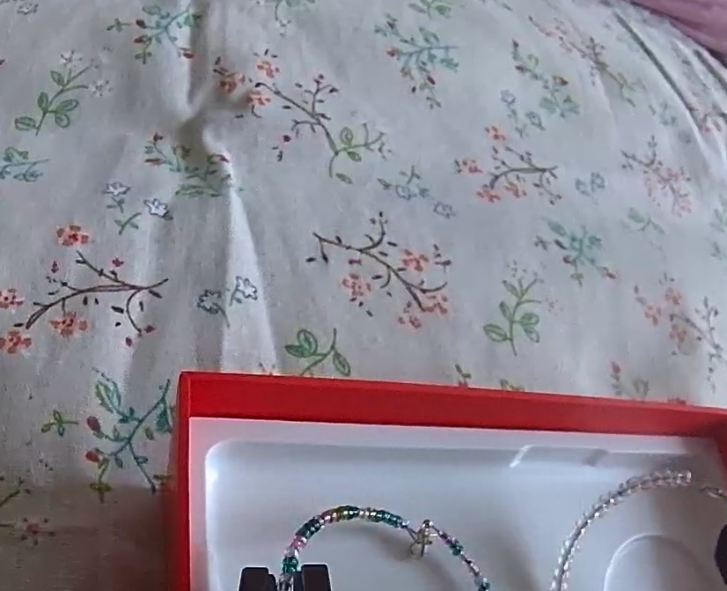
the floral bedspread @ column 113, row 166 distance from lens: 9.7 in
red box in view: yes
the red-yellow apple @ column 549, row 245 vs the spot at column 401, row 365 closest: not in the image
